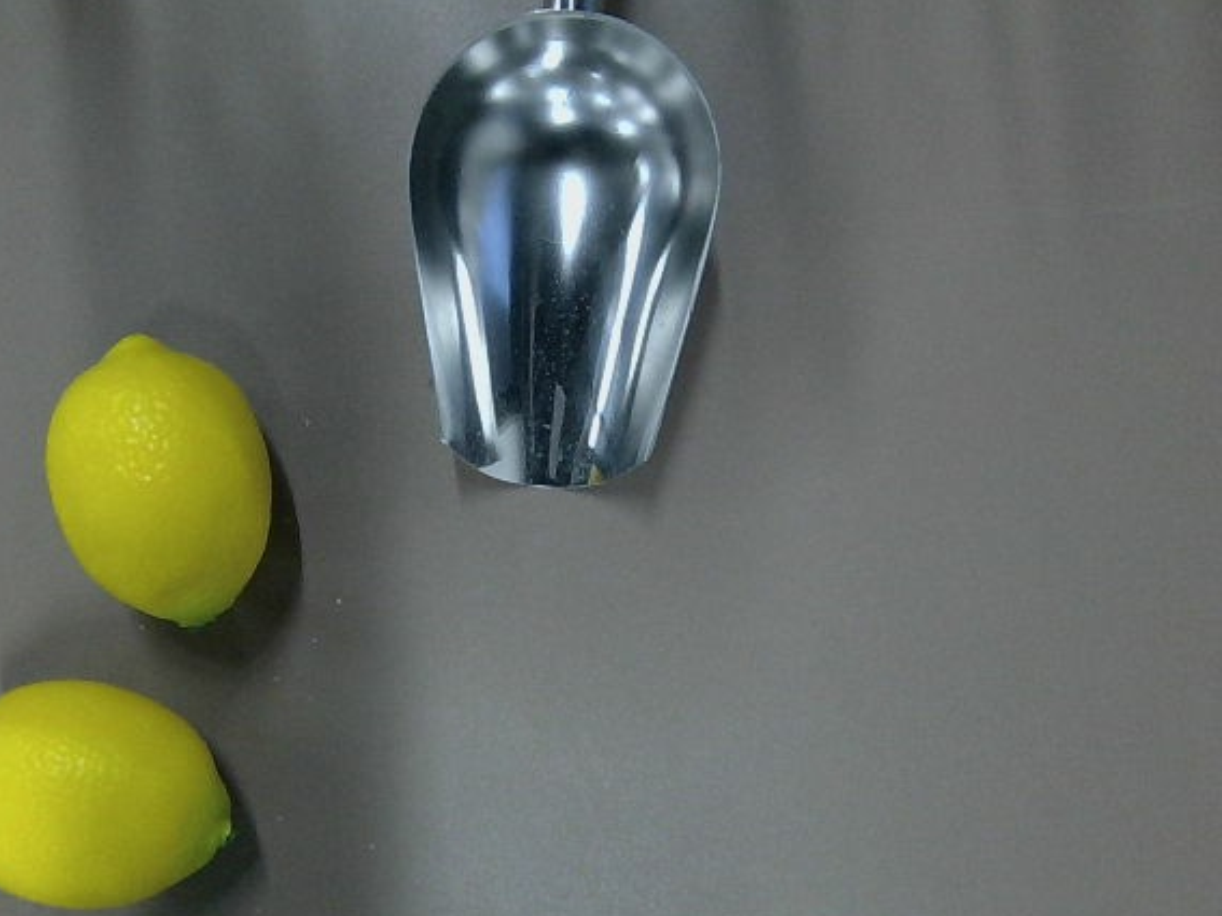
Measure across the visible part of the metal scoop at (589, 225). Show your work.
Real size ≈ 9.7 cm
Opposite edges: (412, 225), (714, 225)
Size in the image = 714 - 412 = 302 px
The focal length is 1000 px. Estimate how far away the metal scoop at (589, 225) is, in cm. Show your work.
Distance = focal length * real size / size in the image = 1000 * 9.7 / 302 = 32.1 cm
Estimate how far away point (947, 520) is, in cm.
35.1
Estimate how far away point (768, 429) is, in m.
0.35
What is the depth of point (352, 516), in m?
0.36
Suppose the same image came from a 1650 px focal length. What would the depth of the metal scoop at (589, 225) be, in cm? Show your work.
Distance = focal length * real size / size in the image = 1650 * 9.7 / 302 = 53.0 cm
